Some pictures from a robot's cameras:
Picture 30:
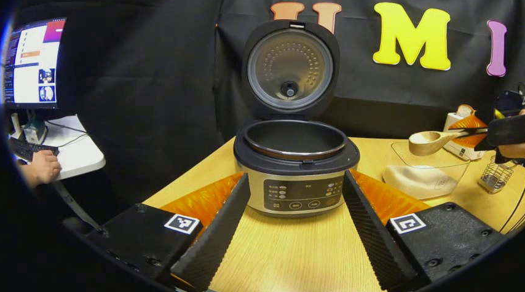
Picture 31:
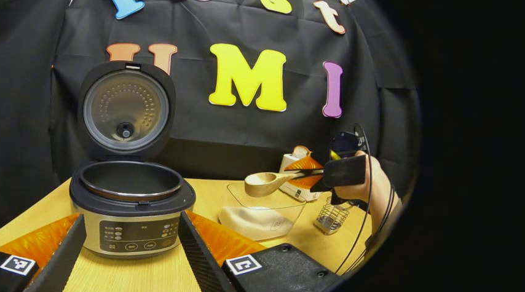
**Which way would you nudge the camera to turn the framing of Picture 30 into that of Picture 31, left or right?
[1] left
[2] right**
[2]

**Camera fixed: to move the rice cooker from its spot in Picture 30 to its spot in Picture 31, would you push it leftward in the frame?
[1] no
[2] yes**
[2]

